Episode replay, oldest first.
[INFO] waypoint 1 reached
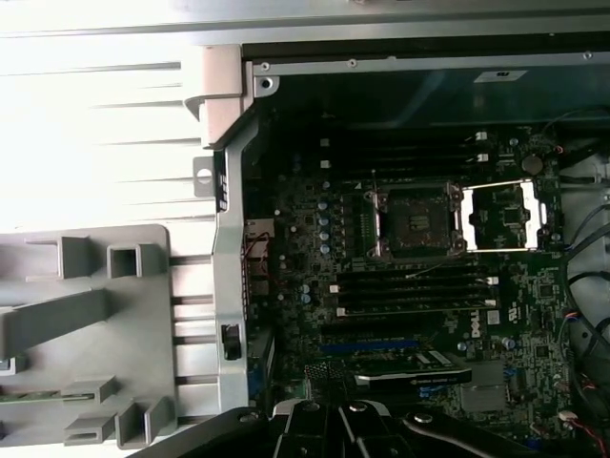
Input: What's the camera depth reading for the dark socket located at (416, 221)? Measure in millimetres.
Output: 361
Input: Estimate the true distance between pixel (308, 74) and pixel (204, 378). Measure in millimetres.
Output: 301
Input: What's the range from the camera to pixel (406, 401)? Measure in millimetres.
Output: 355
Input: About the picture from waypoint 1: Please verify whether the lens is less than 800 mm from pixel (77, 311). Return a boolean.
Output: True
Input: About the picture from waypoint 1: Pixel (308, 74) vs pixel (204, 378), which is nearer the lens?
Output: pixel (308, 74)
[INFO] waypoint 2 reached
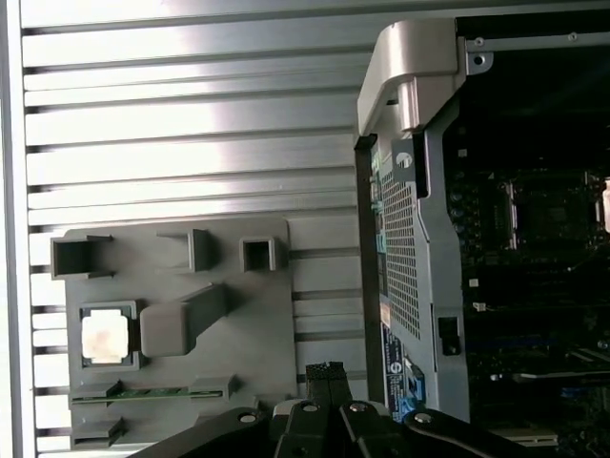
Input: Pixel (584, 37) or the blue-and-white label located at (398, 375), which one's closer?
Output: pixel (584, 37)
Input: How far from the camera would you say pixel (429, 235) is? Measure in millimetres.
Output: 199
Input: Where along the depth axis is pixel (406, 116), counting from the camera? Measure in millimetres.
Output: 208
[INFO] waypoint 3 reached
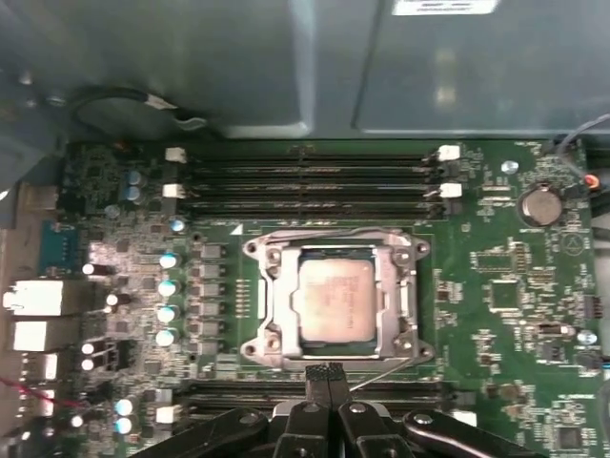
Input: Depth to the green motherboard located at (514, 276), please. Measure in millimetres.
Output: 207
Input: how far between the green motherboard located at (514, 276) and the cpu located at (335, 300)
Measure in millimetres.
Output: 100
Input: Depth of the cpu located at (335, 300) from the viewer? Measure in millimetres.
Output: 200
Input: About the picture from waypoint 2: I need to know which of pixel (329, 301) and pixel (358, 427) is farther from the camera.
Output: pixel (329, 301)
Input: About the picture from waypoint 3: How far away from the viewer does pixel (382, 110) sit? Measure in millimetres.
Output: 186
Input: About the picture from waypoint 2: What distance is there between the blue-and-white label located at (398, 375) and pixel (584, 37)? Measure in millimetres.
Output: 283
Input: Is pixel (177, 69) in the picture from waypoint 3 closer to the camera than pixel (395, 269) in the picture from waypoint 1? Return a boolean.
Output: True
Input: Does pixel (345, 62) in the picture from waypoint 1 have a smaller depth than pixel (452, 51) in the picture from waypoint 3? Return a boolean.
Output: False
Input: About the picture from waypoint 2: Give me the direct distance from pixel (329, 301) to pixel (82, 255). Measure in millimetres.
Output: 241
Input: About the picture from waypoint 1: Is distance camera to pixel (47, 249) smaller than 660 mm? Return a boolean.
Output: True
